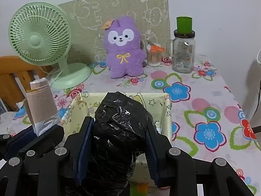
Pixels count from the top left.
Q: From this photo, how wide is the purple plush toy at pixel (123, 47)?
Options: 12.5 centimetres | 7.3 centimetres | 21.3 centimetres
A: 12.5 centimetres
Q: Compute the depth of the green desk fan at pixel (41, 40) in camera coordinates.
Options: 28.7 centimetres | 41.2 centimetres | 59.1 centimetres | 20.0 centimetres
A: 41.2 centimetres
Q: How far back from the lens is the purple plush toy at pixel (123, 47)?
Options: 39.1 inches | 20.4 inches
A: 20.4 inches
